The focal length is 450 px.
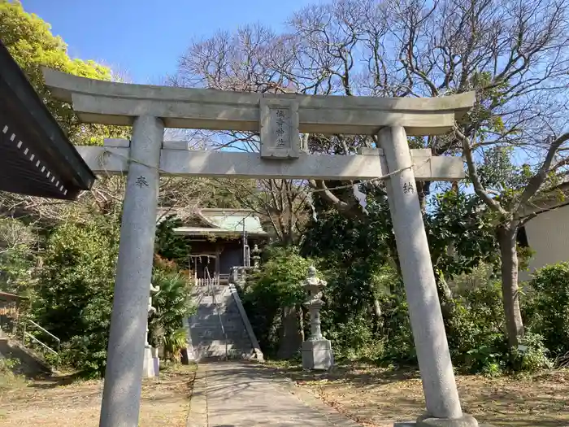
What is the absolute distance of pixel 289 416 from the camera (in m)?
6.52

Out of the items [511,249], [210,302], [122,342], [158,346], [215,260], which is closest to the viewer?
[122,342]

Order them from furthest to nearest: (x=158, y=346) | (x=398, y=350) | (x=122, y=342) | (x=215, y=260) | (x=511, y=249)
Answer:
(x=215, y=260) > (x=158, y=346) > (x=398, y=350) > (x=511, y=249) > (x=122, y=342)

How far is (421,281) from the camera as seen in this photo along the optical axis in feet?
16.4

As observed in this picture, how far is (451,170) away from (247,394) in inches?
224

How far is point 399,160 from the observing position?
541cm

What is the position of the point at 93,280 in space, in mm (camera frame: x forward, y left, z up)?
(11398, 4854, -1690)

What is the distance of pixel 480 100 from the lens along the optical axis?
1014cm

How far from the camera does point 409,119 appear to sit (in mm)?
5586

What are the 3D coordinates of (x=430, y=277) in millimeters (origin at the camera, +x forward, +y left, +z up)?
(5035, -1634, -719)

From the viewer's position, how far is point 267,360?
51.4 ft

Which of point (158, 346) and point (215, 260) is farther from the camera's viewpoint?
point (215, 260)

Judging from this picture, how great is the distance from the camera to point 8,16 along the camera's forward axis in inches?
537

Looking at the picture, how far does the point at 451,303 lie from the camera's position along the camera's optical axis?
10484 millimetres

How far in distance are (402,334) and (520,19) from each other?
8.11 m

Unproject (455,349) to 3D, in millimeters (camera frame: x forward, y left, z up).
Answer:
(10094, -3842, -3048)

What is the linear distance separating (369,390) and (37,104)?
769 cm

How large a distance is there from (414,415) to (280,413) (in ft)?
6.35

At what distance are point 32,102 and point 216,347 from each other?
14569 mm

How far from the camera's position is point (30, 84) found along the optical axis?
290cm

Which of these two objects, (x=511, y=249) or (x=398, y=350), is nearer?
(x=511, y=249)

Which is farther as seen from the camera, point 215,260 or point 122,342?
point 215,260

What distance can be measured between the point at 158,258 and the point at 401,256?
12103mm
